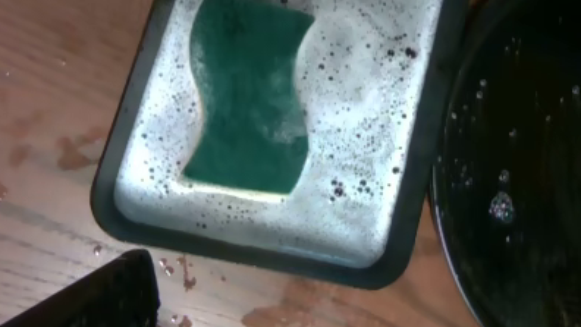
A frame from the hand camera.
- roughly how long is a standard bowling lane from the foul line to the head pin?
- it's about 18.3 metres, or 60 feet.
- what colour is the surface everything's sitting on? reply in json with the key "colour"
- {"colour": "brown"}
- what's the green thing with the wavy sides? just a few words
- a sponge or scrubbing pad
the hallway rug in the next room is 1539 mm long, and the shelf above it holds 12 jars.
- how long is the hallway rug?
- the hallway rug is 1539 mm long.
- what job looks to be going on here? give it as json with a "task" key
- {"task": "washing dishes"}
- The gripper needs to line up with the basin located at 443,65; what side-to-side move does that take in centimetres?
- right 6.6 centimeters
